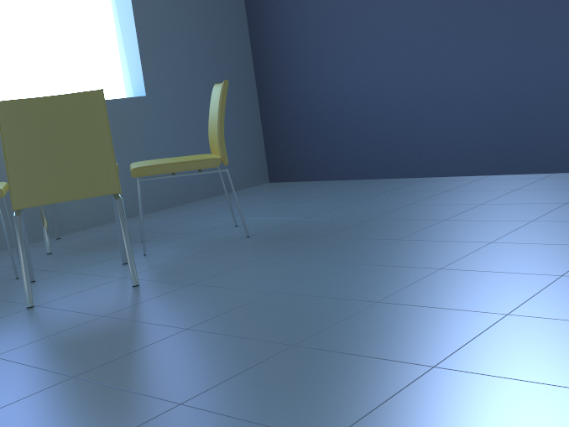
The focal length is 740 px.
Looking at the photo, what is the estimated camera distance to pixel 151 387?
1.66 meters

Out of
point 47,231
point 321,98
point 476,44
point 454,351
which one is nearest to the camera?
point 454,351

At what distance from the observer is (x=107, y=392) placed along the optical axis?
66.1 inches

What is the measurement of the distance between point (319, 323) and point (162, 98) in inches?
119

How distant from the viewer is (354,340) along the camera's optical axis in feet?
5.83

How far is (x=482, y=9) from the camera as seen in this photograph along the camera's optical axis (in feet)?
13.3

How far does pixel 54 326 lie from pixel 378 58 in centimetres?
291

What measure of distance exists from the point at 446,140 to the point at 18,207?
103 inches

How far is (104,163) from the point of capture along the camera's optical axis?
2.63 meters

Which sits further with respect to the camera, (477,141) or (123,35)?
(123,35)

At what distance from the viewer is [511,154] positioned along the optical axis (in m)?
4.11

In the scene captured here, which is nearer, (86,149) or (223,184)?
(86,149)

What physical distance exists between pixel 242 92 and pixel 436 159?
1519 millimetres

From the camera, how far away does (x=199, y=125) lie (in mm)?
4899

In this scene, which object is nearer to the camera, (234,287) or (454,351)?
(454,351)

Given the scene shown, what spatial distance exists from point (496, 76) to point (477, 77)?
4.5 inches

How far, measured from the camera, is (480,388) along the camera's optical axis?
140cm

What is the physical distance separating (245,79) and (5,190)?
2.36 meters

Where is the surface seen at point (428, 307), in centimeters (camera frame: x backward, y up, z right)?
(-194, -25, 38)

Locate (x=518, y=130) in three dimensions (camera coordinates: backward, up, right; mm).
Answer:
(-4050, 460, 1295)

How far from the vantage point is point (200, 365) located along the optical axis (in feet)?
5.78

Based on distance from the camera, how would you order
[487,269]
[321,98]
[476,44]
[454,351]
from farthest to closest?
[321,98]
[476,44]
[487,269]
[454,351]

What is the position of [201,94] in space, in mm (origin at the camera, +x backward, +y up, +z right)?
(-4916, 788, -545)
